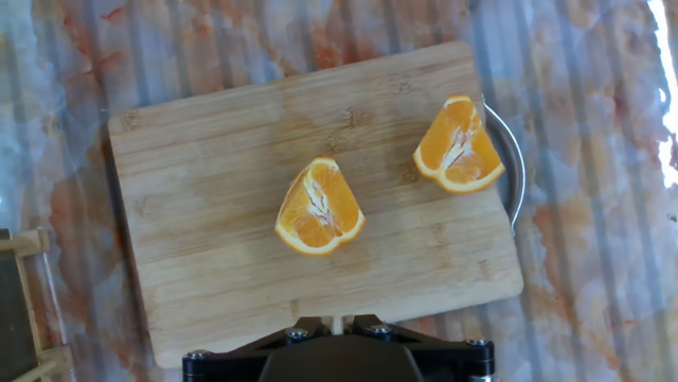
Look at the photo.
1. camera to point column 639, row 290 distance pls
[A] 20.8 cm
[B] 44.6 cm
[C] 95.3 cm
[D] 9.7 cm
[B] 44.6 cm
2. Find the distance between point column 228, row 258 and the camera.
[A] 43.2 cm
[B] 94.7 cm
[A] 43.2 cm
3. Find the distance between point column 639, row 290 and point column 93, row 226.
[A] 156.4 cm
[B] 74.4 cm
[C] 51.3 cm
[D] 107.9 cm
[C] 51.3 cm
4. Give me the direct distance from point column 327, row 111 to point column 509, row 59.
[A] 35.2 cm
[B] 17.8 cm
[B] 17.8 cm
